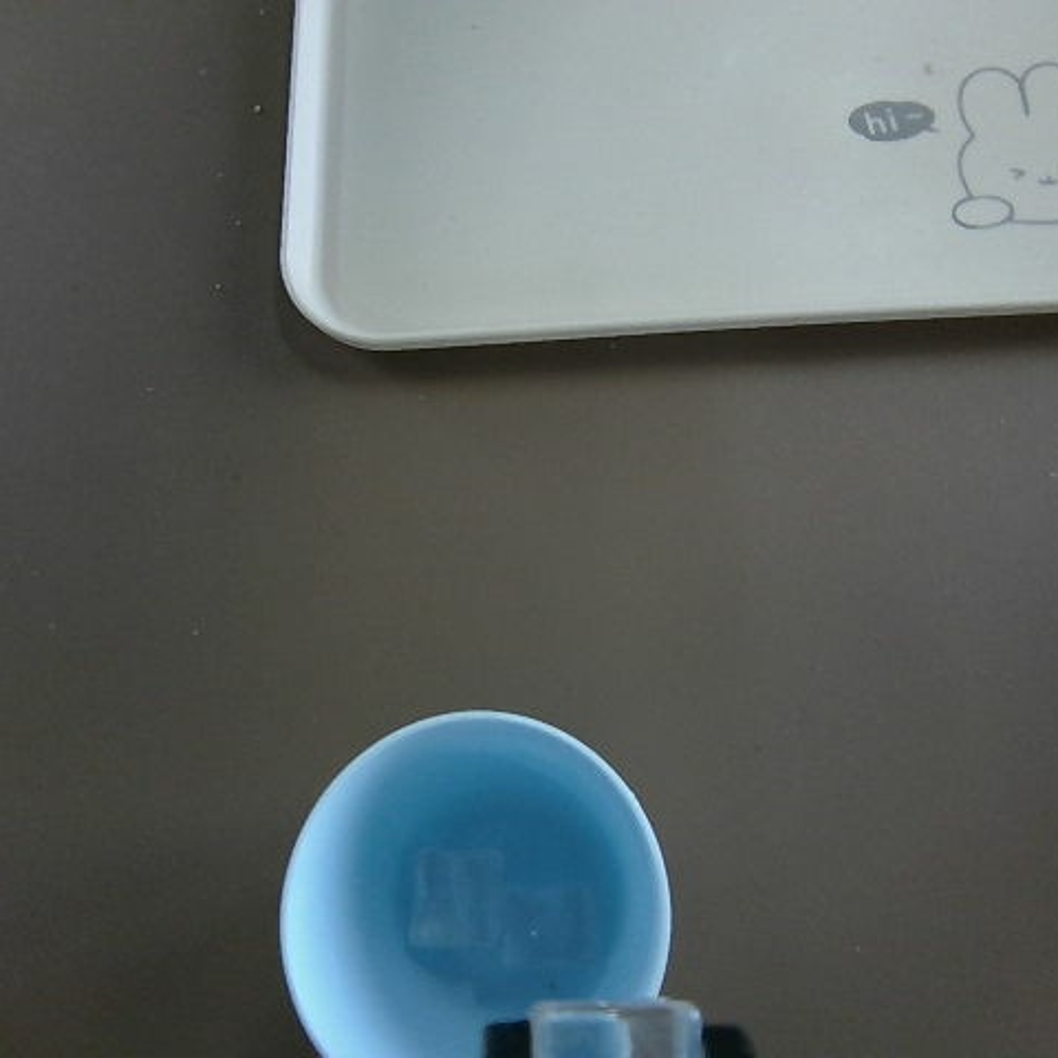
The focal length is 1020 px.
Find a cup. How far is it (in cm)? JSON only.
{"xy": [477, 871], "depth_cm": 27.1}
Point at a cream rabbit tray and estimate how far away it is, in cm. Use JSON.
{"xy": [547, 166], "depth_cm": 34.7}
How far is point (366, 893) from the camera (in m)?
0.245
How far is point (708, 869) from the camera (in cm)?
27.6
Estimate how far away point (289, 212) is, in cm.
33.7
